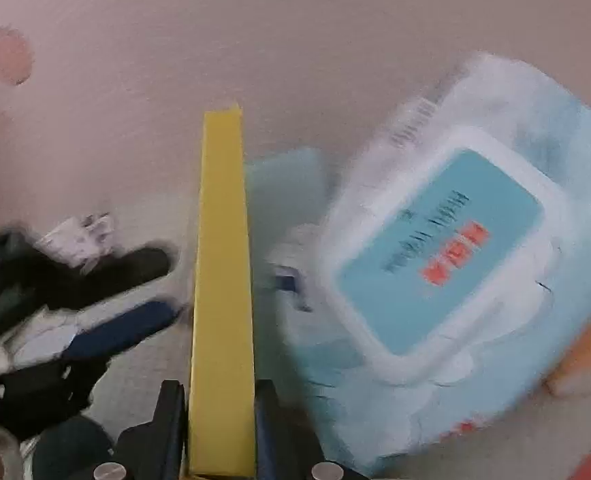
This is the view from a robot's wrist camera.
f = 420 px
From where this photo was taken, how far away is the surface at <447, 152>? 6.1 inches
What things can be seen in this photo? A long yellow object held by black gripper fingers, a pale blue and white soft package with a lid, a pale teal item, and some blurry dark objects on the left.
Please determine how far apart the surface at <447, 152> and the point at <285, 177> are. 6.2 inches
How far back from the lens is the point at <285, 177>? 11.7 inches
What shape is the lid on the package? A rectangle with rounded corners
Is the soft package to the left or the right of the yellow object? Right
At what distance from the camera does the yellow crayon box at <220, 292> appear? 5.1 inches
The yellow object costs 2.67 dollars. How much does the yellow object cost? 2.67 dollars
